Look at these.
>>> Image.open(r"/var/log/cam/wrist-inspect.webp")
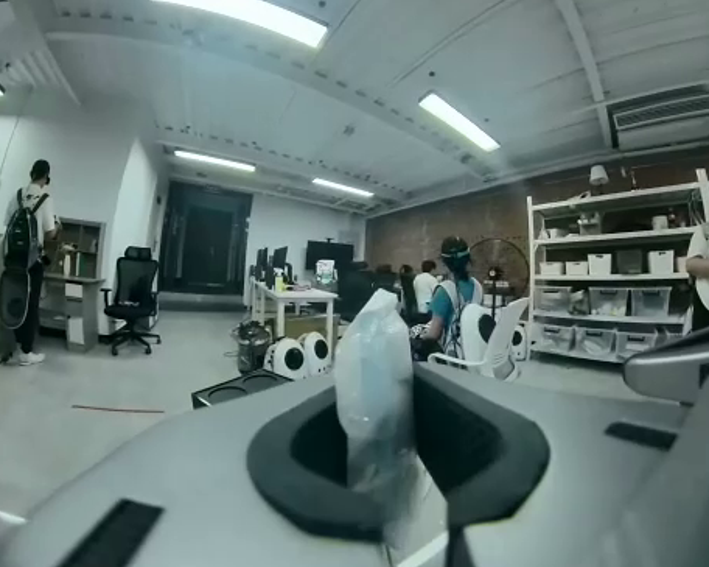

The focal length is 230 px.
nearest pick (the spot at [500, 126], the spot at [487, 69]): the spot at [487, 69]
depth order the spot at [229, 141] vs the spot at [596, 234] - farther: the spot at [229, 141]
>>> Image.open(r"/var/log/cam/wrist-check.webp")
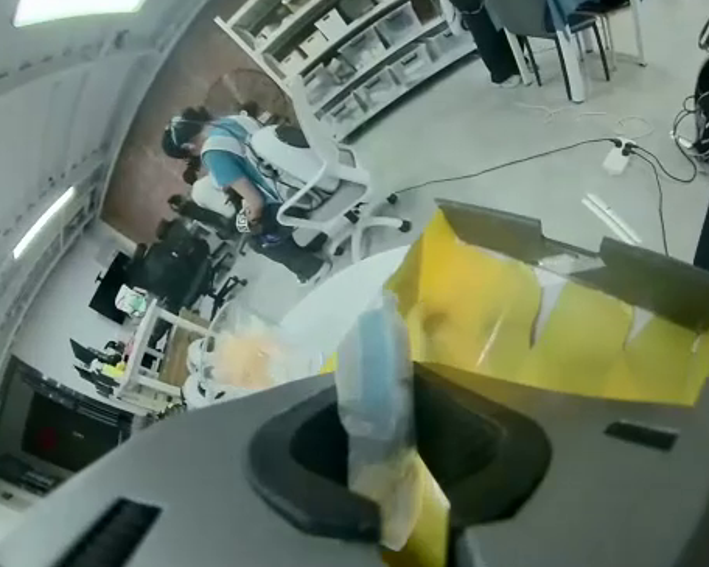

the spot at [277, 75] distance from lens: 1.80 meters
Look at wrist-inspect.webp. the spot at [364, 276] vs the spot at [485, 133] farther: the spot at [364, 276]
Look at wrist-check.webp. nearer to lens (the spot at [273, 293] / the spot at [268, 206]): the spot at [268, 206]
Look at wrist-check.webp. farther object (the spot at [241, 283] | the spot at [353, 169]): the spot at [241, 283]
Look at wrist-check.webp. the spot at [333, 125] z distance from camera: 2.22 meters
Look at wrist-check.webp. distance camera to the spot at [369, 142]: 2.04 meters
